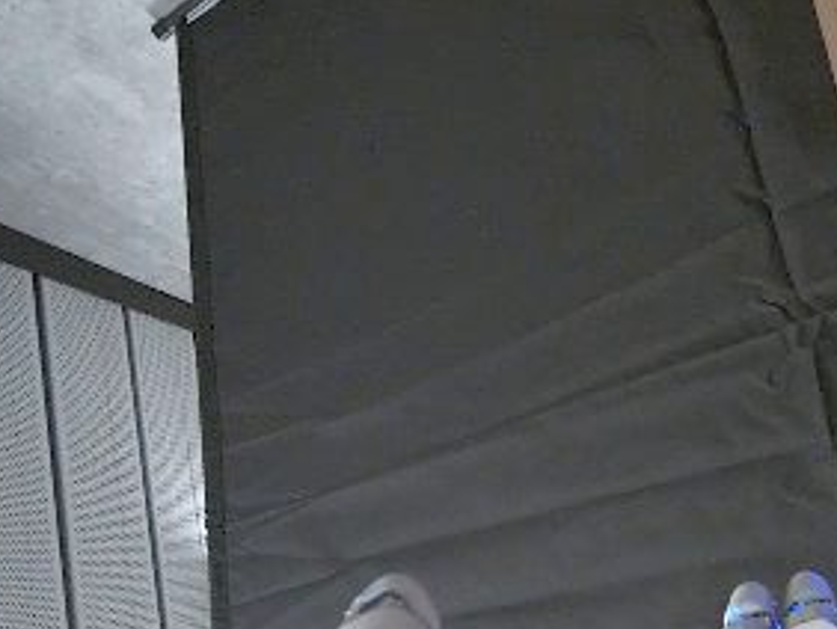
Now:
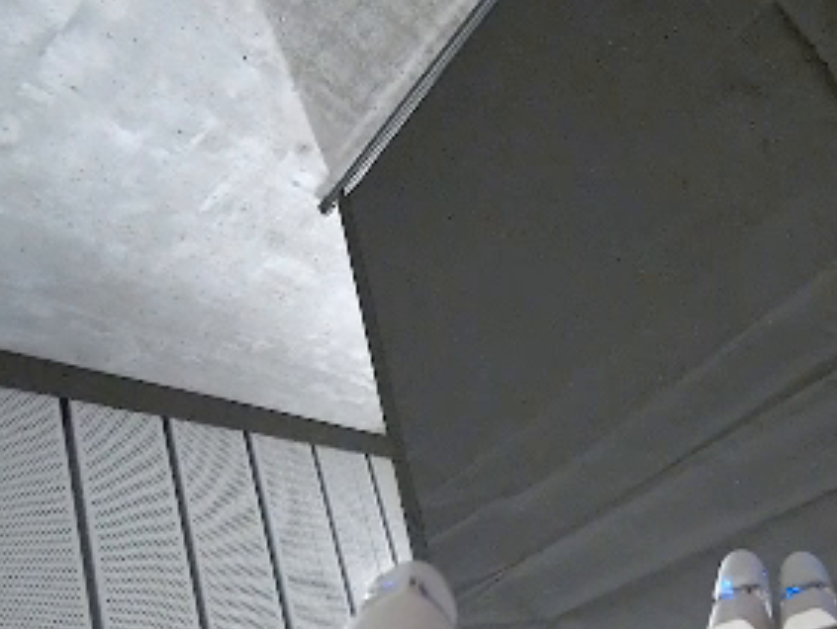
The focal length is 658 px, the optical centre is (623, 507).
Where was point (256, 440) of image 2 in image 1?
[49, 288]
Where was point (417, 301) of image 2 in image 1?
[252, 173]
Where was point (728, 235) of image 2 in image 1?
[598, 195]
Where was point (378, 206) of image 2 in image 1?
[224, 48]
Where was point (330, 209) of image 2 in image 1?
[166, 34]
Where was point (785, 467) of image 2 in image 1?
[612, 451]
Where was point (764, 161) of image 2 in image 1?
[647, 126]
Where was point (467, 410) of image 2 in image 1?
[291, 313]
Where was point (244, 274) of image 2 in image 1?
[44, 82]
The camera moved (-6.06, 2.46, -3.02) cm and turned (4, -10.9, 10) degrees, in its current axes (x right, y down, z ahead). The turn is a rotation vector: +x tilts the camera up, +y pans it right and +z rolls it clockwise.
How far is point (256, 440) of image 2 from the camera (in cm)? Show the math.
Same point in image 1: (49, 288)
Lens distortion: small, but non-square pixels can throw off triangulation
Depth ≈ 170.4 cm
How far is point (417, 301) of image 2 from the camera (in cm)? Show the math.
Same point in image 1: (252, 173)
Lens distortion: small, but non-square pixels can throw off triangulation
Depth ≈ 105.2 cm
